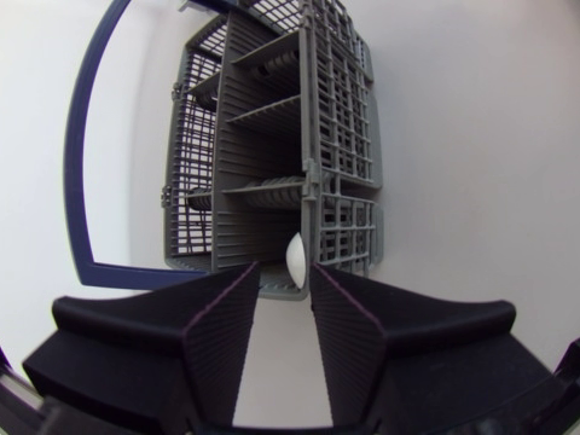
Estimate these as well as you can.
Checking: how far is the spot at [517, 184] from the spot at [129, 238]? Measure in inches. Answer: About 28.6 in.
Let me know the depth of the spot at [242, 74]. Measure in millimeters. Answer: About 188 mm.
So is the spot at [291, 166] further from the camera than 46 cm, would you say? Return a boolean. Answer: False
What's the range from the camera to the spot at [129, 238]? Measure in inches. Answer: About 23.5 in.
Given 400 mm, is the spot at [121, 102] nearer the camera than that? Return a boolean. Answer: False
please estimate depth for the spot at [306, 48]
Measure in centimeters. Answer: About 13.0 cm.
